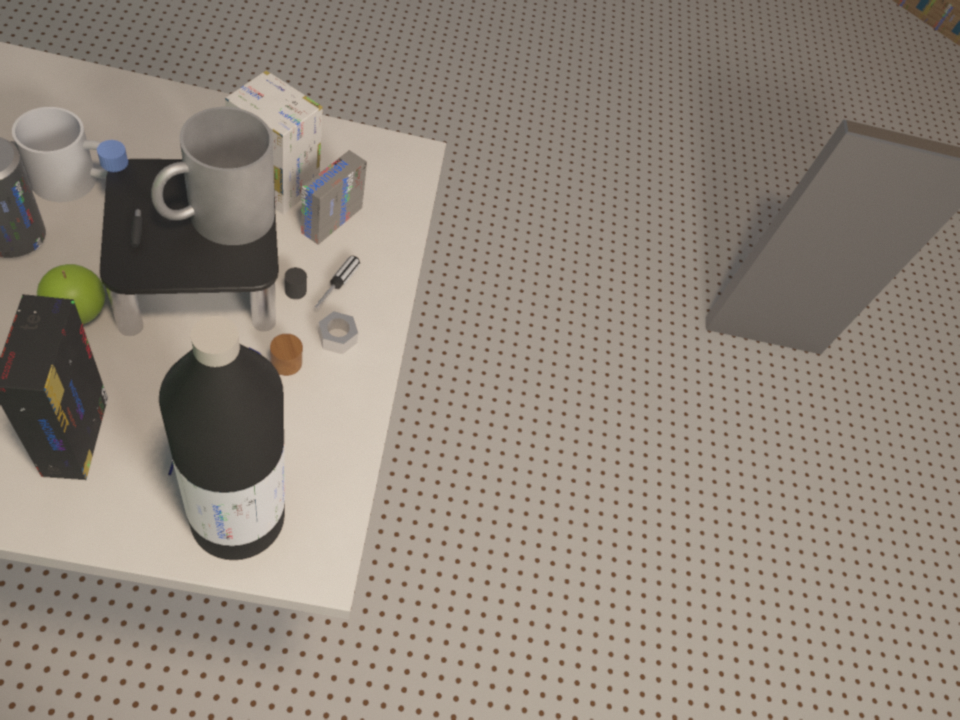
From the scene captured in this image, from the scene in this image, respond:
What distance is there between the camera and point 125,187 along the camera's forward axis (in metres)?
0.899

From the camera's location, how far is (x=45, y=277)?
0.863 meters

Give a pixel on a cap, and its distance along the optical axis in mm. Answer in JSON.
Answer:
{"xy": [295, 283], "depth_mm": 946}

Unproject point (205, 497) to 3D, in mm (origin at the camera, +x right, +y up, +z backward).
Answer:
(-217, -109, -683)

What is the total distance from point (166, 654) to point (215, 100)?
3.481 feet

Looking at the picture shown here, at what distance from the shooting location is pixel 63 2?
251.8 centimetres

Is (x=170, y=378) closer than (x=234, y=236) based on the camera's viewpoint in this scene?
Yes

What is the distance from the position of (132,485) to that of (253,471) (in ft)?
0.750

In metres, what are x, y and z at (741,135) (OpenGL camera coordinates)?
(0.837, 0.719, -2.766)

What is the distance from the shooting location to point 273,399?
2.049ft

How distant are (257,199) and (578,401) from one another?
4.478 feet

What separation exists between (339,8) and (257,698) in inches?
81.61

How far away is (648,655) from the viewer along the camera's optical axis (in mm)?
1801

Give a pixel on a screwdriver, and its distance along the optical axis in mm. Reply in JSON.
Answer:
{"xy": [340, 277], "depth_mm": 977}

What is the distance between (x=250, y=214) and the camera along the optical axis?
2.812ft

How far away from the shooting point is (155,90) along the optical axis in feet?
3.605

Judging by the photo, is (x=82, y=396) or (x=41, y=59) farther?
(x=41, y=59)

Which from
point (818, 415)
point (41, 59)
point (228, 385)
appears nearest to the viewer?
point (228, 385)

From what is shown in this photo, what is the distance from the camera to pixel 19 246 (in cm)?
91.4
